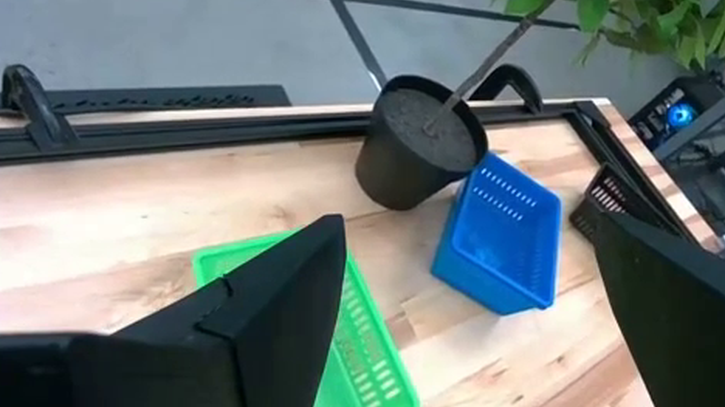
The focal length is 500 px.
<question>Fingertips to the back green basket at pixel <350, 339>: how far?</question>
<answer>About 31.4 cm.</answer>
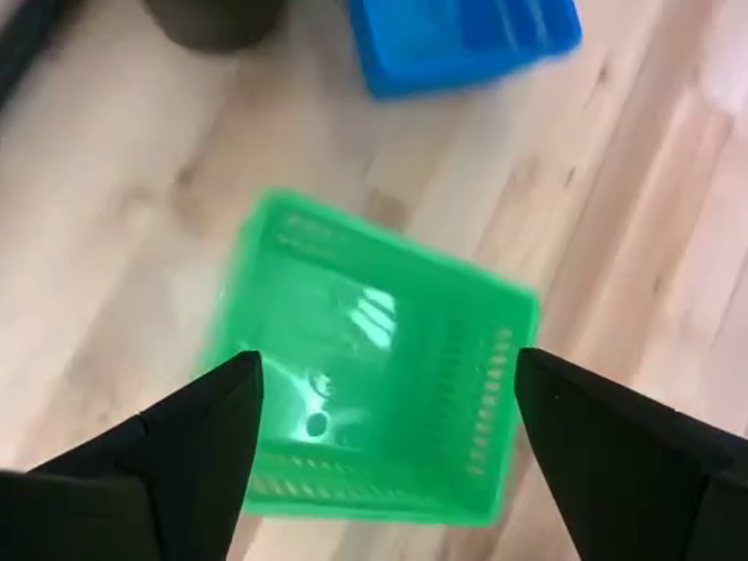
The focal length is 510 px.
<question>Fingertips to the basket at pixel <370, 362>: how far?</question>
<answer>About 18.9 cm.</answer>
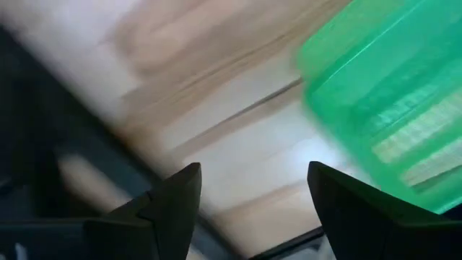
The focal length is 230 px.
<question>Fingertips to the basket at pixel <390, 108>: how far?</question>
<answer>About 11.8 cm.</answer>
